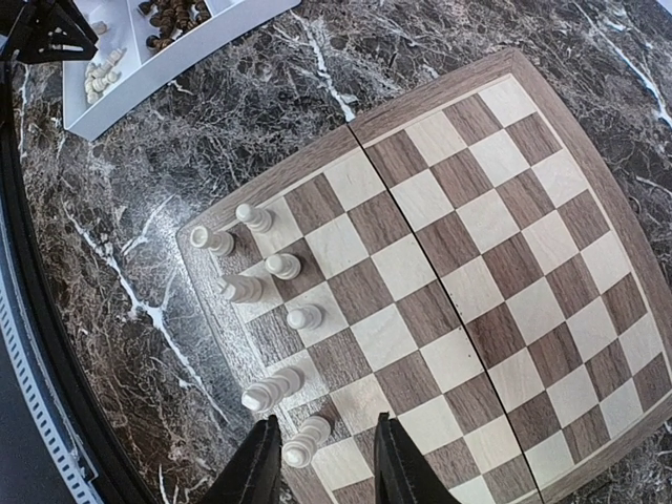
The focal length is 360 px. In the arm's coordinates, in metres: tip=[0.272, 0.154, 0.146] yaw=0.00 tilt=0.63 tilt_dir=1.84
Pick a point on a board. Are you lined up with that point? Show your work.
Board: at (484, 277)
Spot straight below the gripper: (364, 371)
Gap right in the image ≈ 0.071 m
Gap up in the image ≈ 0.052 m
Image right, in the arm's axes = (cos(yaw), sin(yaw)) = (cos(0.00), sin(0.00)) = (1.000, 0.000)
Image up, in the arm's axes = (-sin(yaw), cos(yaw)) = (0.000, 1.000)
Move = gap right * image right + gap up * image up = 0.071 * (1.000, 0.000) + 0.052 * (0.000, 1.000) = (0.071, 0.052) m
Goal = tip + move = (0.272, 0.154) + (0.071, 0.052) = (0.343, 0.206) m
Distance to move = sqrt(0.071^2 + 0.052^2) = 0.088 m
Lined up (within 0.02 m)? 0.088 >= 0.02, so no
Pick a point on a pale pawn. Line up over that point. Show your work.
Pale pawn: at (299, 450)
Spot straight below the gripper: (364, 371)
Gap right in the image ≈ -0.027 m
Gap up in the image ≈ -0.035 m
Image right, in the arm's axes = (cos(yaw), sin(yaw)) = (cos(0.00), sin(0.00)) = (1.000, 0.000)
Image up, in the arm's axes = (-sin(yaw), cos(yaw)) = (0.000, 1.000)
Move = gap right * image right + gap up * image up = -0.027 * (1.000, 0.000) + (-0.035) * (0.000, 1.000) = (-0.027, -0.035) m
Goal = tip + move = (0.272, 0.154) + (-0.027, -0.035) = (0.245, 0.119) m
Distance to move = sqrt((-0.027)^2 + (-0.035)^2) = 0.044 m
Already lined up (within 0.02 m)? 0.044 >= 0.02, so no
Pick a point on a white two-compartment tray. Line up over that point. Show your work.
White two-compartment tray: at (145, 68)
Spot straight below the gripper: (364, 371)
Gap right in the image ≈ -0.188 m
Gap up in the image ≈ 0.243 m
Image right, in the arm's axes = (cos(yaw), sin(yaw)) = (cos(0.00), sin(0.00)) = (1.000, 0.000)
Image up, in the arm's axes = (-sin(yaw), cos(yaw)) = (0.000, 1.000)
Move = gap right * image right + gap up * image up = -0.188 * (1.000, 0.000) + 0.243 * (0.000, 1.000) = (-0.188, 0.243) m
Goal = tip + move = (0.272, 0.154) + (-0.188, 0.243) = (0.084, 0.397) m
Distance to move = sqrt((-0.188)^2 + 0.243^2) = 0.307 m
Already lined up (within 0.02 m)? 0.307 >= 0.02, so no
